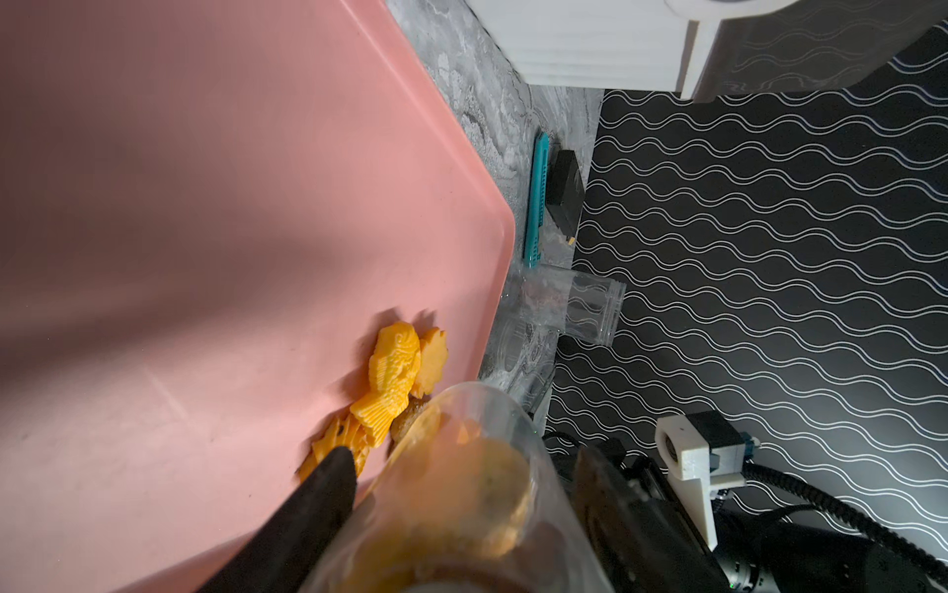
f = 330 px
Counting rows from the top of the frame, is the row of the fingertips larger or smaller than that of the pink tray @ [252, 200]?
larger
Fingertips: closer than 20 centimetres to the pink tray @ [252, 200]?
yes
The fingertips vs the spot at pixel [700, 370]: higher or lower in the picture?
lower
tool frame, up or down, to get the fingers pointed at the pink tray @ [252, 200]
up
